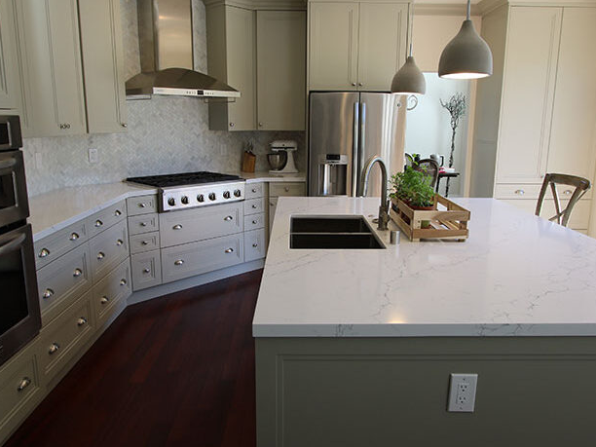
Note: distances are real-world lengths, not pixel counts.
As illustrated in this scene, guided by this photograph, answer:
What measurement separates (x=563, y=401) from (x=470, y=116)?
4.21 meters

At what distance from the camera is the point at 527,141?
14.3 ft

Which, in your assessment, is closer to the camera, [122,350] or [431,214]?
[431,214]

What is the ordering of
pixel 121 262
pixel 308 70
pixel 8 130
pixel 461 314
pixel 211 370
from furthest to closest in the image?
1. pixel 308 70
2. pixel 121 262
3. pixel 211 370
4. pixel 8 130
5. pixel 461 314

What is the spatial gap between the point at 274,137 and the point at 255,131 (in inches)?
7.9

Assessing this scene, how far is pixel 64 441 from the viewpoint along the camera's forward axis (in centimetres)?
208

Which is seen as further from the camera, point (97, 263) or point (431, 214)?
point (97, 263)

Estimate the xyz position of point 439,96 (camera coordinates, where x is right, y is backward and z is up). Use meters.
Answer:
(2.05, -6.81, 1.84)

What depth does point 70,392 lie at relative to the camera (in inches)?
96.7

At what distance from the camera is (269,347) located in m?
1.24

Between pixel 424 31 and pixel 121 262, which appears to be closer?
pixel 121 262

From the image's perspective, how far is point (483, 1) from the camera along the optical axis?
14.7ft

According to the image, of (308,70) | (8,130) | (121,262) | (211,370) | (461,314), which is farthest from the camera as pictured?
(308,70)

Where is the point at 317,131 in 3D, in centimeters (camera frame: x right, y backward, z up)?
(18, -418, 82)

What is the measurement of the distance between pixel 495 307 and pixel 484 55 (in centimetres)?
122

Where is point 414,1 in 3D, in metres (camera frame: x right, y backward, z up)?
(1.05, -4.22, 2.00)

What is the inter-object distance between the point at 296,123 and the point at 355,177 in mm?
835

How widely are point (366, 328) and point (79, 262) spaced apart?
207 centimetres

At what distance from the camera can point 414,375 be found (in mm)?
1296

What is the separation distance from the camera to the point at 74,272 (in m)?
2.65

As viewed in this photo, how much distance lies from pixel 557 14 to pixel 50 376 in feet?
15.6

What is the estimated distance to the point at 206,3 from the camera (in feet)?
14.2

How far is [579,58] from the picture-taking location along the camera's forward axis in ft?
13.7
